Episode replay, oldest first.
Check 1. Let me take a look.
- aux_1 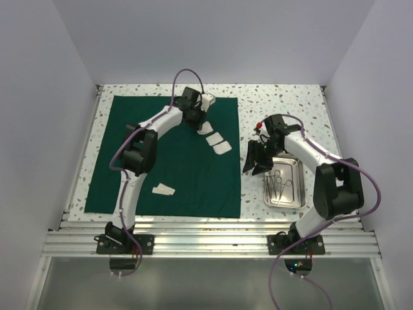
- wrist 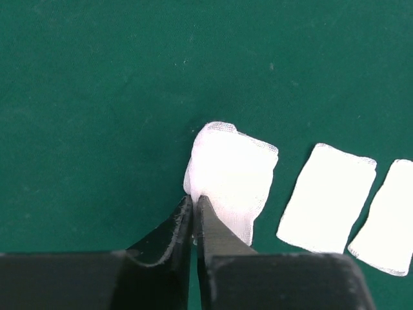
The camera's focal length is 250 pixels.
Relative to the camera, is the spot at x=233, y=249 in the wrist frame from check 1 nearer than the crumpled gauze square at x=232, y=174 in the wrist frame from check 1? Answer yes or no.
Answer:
Yes.
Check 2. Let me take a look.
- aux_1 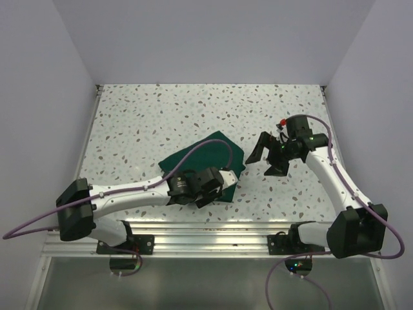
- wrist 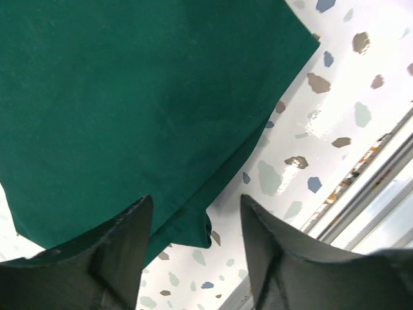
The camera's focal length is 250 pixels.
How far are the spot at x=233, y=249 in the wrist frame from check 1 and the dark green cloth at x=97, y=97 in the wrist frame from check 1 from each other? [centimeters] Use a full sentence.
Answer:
The dark green cloth at x=97, y=97 in the wrist frame from check 1 lies at a distance from the spot at x=233, y=249 in the wrist frame from check 1 of about 10.8 cm.
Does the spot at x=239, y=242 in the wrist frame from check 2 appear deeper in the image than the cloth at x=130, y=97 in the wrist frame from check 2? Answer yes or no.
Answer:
Yes.
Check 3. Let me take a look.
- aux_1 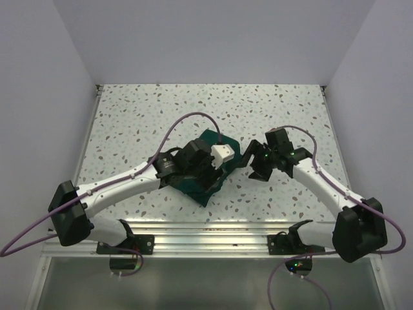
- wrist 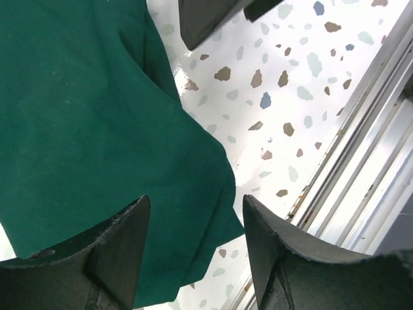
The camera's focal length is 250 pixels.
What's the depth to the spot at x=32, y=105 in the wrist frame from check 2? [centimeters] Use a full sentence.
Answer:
Looking through the camera, the spot at x=32, y=105 in the wrist frame from check 2 is about 19.1 cm away.
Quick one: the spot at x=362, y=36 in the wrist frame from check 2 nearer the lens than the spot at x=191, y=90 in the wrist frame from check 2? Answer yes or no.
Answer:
No.
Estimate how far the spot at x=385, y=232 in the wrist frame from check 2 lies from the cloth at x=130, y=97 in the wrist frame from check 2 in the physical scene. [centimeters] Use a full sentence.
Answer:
The cloth at x=130, y=97 in the wrist frame from check 2 and the spot at x=385, y=232 in the wrist frame from check 2 sit about 23.8 cm from each other.
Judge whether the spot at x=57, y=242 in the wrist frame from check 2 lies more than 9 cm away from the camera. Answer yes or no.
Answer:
Yes.
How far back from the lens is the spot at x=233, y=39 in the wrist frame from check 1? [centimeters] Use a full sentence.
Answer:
The depth of the spot at x=233, y=39 in the wrist frame from check 1 is 13.6 cm.
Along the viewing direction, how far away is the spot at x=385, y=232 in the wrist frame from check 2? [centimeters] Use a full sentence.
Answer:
The distance between the lens and the spot at x=385, y=232 in the wrist frame from check 2 is 21.8 cm.
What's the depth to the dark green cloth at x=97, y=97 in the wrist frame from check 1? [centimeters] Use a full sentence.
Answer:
The distance from the camera to the dark green cloth at x=97, y=97 in the wrist frame from check 1 comes out to 13.5 cm.
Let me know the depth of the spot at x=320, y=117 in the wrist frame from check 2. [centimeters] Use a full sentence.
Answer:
The depth at the spot at x=320, y=117 in the wrist frame from check 2 is 20.6 cm.
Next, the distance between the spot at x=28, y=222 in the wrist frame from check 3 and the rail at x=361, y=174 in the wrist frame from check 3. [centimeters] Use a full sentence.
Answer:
The distance separating the spot at x=28, y=222 in the wrist frame from check 3 and the rail at x=361, y=174 in the wrist frame from check 3 is roughly 35.2 cm.
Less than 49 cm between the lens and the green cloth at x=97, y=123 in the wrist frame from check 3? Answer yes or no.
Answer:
Yes.
